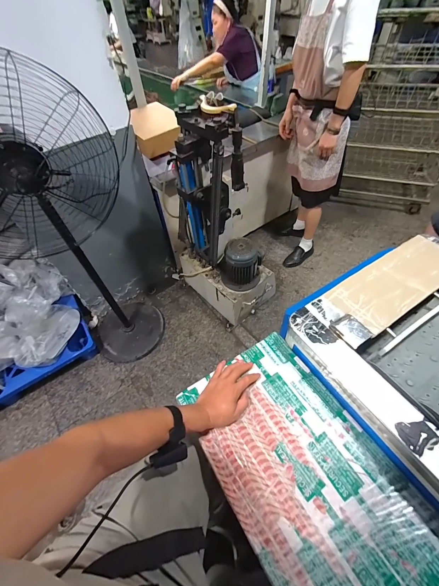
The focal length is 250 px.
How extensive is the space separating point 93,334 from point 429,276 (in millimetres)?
1625

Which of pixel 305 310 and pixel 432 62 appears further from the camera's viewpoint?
pixel 432 62

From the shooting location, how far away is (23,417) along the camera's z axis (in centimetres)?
129.6

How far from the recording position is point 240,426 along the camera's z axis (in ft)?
1.89

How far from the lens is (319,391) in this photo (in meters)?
0.60

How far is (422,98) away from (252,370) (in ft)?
7.22

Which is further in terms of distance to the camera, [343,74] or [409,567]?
[343,74]

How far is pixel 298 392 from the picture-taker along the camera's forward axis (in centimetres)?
61.0

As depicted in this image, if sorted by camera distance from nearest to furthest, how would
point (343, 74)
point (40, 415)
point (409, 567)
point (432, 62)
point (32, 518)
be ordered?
point (32, 518) < point (409, 567) < point (343, 74) < point (40, 415) < point (432, 62)

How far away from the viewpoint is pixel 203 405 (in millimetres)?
569

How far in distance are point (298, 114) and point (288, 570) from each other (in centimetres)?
169.4

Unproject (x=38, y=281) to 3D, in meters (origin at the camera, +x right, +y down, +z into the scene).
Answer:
(-1.056, -0.069, 1.476)

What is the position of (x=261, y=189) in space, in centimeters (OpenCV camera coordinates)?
(28.6, -69.7, 171.0)

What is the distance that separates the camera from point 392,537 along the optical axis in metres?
0.45

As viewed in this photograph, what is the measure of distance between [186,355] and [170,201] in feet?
2.75

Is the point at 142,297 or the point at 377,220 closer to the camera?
the point at 142,297

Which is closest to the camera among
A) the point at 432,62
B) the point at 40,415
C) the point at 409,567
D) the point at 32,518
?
the point at 32,518

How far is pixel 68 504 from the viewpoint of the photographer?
11.73 inches

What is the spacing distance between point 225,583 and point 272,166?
1906 millimetres

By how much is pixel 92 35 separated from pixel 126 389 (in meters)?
1.46

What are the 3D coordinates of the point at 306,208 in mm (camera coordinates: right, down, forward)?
(547, -529, 1585)

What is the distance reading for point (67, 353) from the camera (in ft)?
4.47

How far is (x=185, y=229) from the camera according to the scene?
1230 mm
